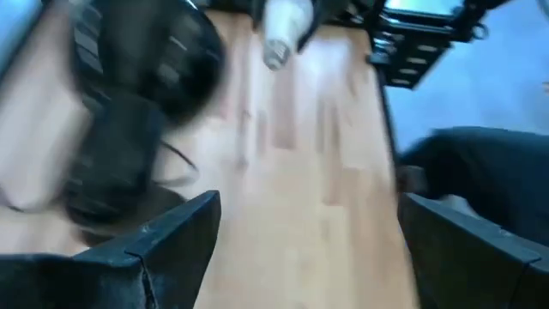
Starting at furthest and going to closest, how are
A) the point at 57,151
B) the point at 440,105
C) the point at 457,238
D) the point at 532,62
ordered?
the point at 532,62
the point at 440,105
the point at 57,151
the point at 457,238

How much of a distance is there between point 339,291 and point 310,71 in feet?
1.451

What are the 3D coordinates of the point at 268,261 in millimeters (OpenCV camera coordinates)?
(-13, 162, 430)

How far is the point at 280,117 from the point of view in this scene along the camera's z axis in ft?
1.815

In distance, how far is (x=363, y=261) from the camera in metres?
0.448

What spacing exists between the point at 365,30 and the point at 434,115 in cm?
121.0

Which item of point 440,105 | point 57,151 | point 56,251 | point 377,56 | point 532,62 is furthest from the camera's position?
point 532,62

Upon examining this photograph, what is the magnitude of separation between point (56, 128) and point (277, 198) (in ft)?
1.339

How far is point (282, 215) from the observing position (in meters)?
0.465

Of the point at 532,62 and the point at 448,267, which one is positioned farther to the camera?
the point at 532,62

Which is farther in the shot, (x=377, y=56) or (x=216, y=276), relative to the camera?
(x=377, y=56)

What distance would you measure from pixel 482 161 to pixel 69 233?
770mm

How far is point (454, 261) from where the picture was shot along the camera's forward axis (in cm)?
7.6

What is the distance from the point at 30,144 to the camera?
1.520 ft

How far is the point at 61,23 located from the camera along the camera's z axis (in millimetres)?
592

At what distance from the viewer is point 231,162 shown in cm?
49.6

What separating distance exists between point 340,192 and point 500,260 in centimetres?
44.2

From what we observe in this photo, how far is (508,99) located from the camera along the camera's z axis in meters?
1.817

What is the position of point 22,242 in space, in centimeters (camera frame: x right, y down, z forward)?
(-36.8, 12.4, 39.8)

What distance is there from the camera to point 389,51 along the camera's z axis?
70.7cm

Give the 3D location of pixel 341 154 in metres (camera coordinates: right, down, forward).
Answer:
(0.125, -0.004, 0.533)

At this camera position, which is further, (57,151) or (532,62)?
(532,62)

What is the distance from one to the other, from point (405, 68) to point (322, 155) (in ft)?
1.383
